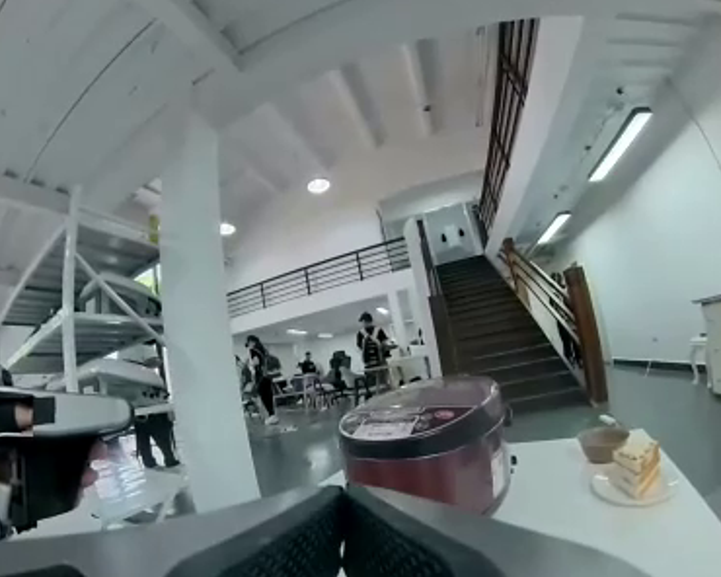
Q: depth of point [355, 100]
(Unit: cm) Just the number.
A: 635
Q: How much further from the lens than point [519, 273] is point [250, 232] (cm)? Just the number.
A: 421
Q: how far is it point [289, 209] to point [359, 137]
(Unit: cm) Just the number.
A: 275
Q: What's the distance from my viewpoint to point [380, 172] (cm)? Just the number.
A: 787
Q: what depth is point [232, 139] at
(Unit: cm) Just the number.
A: 609
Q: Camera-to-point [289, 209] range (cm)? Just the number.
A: 837
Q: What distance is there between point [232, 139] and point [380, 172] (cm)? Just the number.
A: 379
